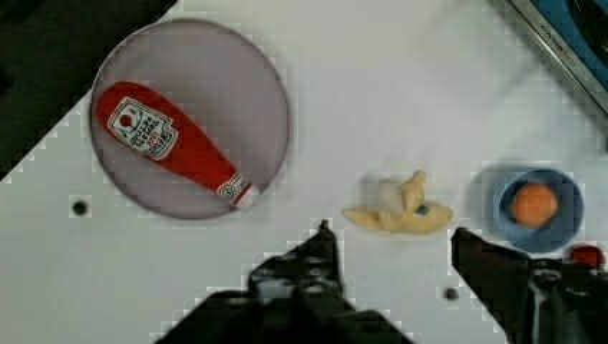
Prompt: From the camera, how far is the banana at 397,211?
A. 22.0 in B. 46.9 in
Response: A

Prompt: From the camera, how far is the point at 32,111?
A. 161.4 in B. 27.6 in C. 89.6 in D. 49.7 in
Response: D

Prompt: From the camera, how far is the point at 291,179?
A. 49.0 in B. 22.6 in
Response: B

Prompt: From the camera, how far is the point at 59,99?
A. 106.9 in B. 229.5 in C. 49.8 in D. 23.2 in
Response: C

